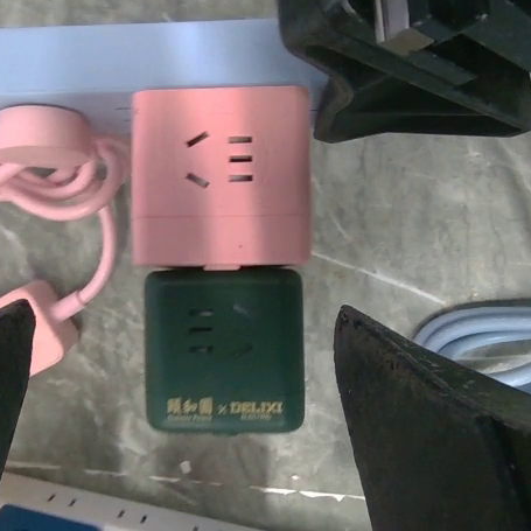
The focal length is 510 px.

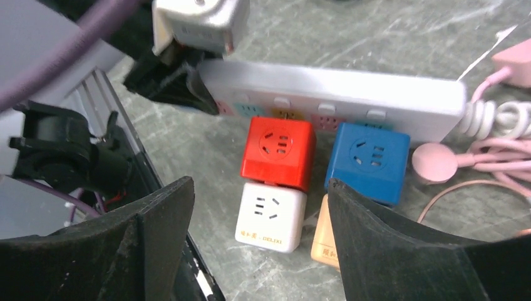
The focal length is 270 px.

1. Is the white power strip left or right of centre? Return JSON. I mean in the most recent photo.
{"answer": "right"}
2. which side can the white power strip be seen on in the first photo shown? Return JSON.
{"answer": "left"}
